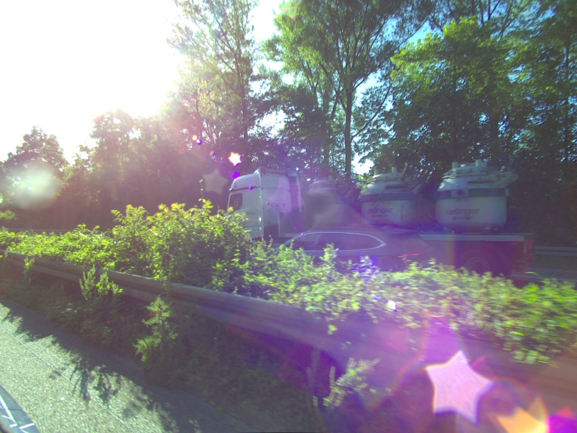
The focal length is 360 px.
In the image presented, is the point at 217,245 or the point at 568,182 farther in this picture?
the point at 568,182

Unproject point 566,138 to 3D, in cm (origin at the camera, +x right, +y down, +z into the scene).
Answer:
(1618, -440, 2118)

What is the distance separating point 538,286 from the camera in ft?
9.77

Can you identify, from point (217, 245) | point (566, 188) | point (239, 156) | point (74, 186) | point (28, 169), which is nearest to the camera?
point (217, 245)

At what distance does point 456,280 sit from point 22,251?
33.1ft

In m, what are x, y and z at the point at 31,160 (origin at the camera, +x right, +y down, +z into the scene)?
(-43.94, -9.39, 60.84)

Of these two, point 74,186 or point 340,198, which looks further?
point 74,186

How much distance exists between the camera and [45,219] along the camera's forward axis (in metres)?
54.1

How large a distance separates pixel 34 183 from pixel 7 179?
5761 millimetres

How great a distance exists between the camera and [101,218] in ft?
140

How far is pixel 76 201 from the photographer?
149 feet

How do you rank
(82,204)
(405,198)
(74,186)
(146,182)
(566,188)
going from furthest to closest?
(82,204) → (74,186) → (146,182) → (405,198) → (566,188)

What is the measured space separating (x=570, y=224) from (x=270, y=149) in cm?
2505

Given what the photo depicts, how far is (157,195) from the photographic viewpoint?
35.4 m

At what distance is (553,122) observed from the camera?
19.5m

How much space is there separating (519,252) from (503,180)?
14.6 ft

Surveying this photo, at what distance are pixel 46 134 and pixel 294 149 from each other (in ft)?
183

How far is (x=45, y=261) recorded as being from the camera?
278 inches

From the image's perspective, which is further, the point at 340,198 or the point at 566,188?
the point at 340,198

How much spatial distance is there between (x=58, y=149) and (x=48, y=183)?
47.9 feet

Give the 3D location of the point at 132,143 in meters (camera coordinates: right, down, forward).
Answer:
(-17.06, -7.73, 39.17)

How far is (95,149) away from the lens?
39448 millimetres

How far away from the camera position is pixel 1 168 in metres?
58.2
